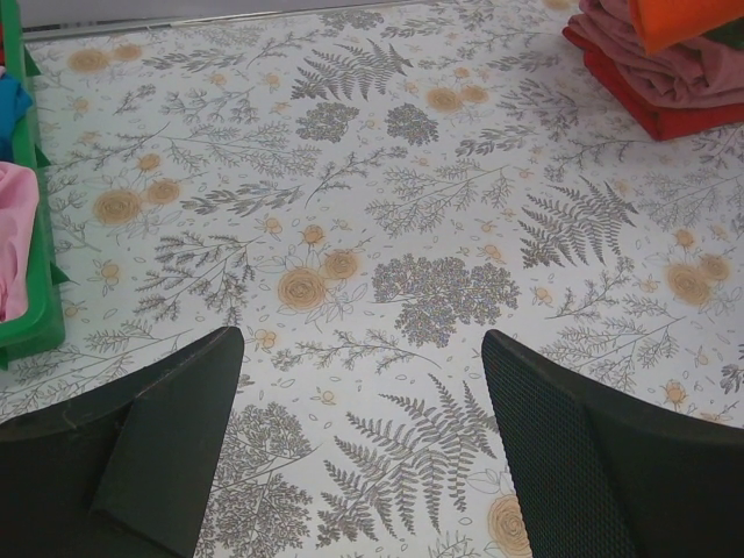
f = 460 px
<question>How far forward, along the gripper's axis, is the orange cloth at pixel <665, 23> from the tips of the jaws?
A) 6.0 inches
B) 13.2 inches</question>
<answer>B</answer>
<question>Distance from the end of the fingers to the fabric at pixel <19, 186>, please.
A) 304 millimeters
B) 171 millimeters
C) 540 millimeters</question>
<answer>A</answer>
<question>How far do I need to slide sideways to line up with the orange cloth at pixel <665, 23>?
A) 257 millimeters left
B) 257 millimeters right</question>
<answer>B</answer>
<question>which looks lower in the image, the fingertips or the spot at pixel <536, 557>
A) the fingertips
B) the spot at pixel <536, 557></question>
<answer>B</answer>
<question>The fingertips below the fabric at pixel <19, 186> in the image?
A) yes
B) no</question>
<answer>A</answer>
